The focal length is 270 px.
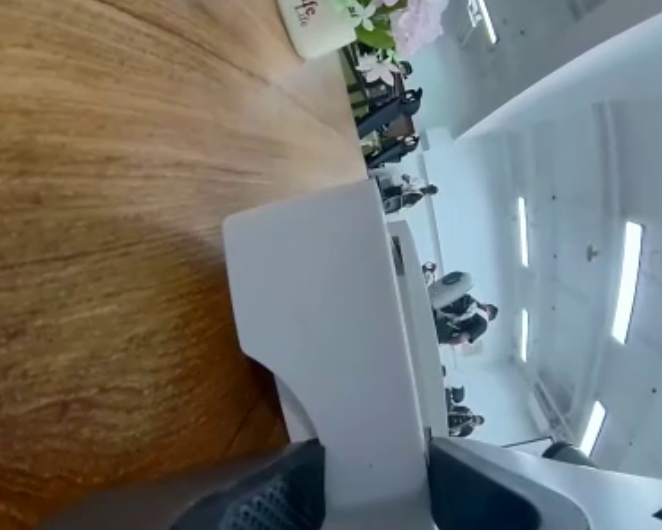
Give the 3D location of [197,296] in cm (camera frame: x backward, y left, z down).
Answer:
(-10.5, 5.3, 1.1)

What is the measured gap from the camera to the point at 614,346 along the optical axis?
253.3 cm

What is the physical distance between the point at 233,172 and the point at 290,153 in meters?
0.11

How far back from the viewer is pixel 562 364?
390.6 centimetres

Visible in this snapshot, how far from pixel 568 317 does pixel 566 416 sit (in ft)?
6.66

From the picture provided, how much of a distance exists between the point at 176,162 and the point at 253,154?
0.241ft

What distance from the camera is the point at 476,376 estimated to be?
5.14 metres

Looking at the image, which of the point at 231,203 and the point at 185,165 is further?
the point at 231,203

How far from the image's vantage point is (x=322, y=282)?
0.09 meters

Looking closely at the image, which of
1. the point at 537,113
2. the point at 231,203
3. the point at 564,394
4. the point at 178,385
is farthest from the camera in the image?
the point at 564,394

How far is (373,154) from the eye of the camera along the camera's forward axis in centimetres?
268.9

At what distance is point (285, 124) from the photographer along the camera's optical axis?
0.24 meters

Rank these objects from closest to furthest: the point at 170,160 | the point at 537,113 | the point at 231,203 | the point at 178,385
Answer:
1. the point at 178,385
2. the point at 170,160
3. the point at 231,203
4. the point at 537,113

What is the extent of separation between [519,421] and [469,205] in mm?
4754

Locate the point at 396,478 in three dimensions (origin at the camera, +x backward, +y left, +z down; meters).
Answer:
(-0.075, -0.021, 0.075)

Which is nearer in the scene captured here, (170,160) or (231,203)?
(170,160)

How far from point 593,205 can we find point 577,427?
404.6cm

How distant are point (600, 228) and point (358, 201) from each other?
450.6 cm

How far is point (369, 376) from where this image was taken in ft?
0.27

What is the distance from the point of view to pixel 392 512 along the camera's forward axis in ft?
0.24

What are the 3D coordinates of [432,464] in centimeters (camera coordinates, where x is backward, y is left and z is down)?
(-7.2, -3.3, 6.8)

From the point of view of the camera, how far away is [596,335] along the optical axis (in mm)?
2914

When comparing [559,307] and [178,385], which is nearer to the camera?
[178,385]
